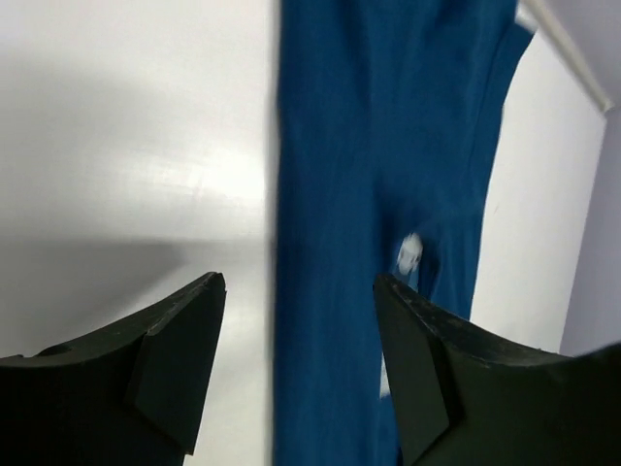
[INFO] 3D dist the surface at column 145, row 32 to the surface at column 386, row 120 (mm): 142
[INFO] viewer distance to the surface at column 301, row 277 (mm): 198
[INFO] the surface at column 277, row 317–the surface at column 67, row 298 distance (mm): 94
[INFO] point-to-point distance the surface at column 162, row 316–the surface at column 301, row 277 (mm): 106
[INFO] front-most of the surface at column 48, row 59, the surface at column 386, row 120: surface at column 48, row 59
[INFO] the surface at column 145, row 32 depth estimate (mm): 130
